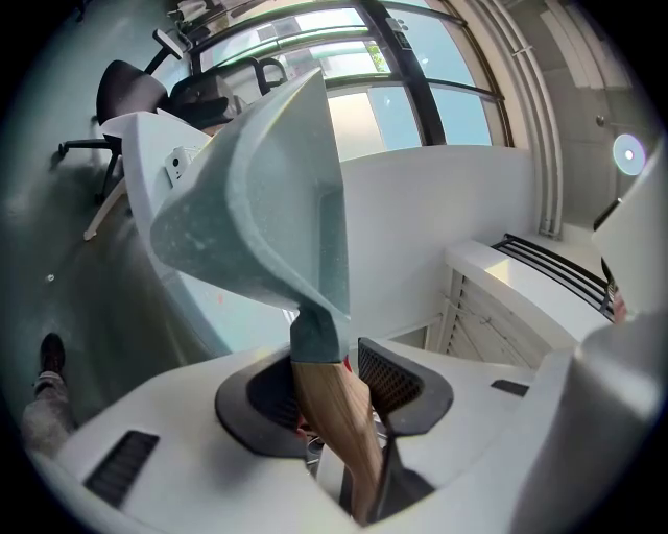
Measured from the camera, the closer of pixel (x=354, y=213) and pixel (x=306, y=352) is pixel (x=306, y=352).
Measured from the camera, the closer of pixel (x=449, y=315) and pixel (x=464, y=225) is pixel (x=464, y=225).
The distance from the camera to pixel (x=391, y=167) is 128 centimeters.
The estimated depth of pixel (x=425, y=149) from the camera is 121 centimeters.
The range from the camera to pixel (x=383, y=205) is 143 centimeters.
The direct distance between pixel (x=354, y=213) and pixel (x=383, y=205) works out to 30 centimeters.
